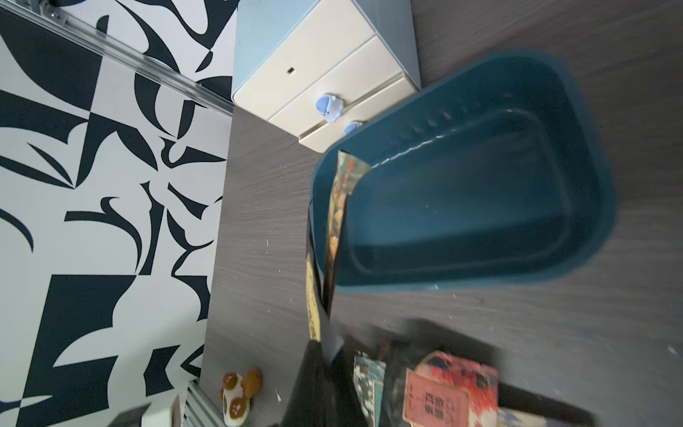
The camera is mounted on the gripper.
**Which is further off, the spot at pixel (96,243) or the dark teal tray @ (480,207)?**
the spot at pixel (96,243)

